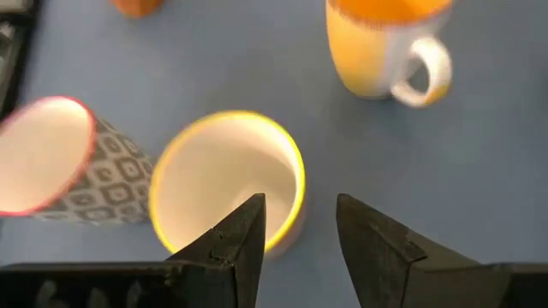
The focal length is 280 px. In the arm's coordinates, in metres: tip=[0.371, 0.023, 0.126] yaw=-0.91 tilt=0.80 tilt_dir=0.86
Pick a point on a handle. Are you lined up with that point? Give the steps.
Handle: pixel (429, 50)
Spot straight below the gripper: (322, 246)
Error right in the image ≈ 0.081 m
Error up in the image ≈ 0.107 m
Image right, in the arm's axes = (cos(yaw), sin(yaw)) = (cos(-0.91), sin(-0.91)) = (0.614, -0.790)
Image up, in the arm's axes = (-sin(yaw), cos(yaw)) = (0.790, 0.614)
Move = error right · image right + error up · image up = 0.081 · (0.614, -0.790) + 0.107 · (0.790, 0.614) = (0.134, 0.002) m
New position = tip + move = (0.371, 0.023) + (0.134, 0.002) = (0.505, 0.025) m
Length of the move = √(0.134² + 0.002²) = 0.134 m
Lined up (within 0.02 m)? 0.134 ≥ 0.02, so no
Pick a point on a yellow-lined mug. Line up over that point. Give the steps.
Yellow-lined mug: pixel (381, 30)
Spot straight below the gripper: (322, 246)
Error right in the image ≈ 0.050 m
Error up in the image ≈ 0.112 m
Image right, in the arm's axes = (cos(yaw), sin(yaw)) = (cos(-0.91), sin(-0.91)) = (0.614, -0.790)
Image up, in the arm's axes = (-sin(yaw), cos(yaw)) = (0.790, 0.614)
Move = error right · image right + error up · image up = 0.050 · (0.614, -0.790) + 0.112 · (0.790, 0.614) = (0.119, 0.029) m
New position = tip + move = (0.371, 0.023) + (0.119, 0.029) = (0.490, 0.052) m
Length of the move = √(0.119² + 0.029²) = 0.122 m
Already lined up (within 0.02 m)? 0.122 ≥ 0.02, so no
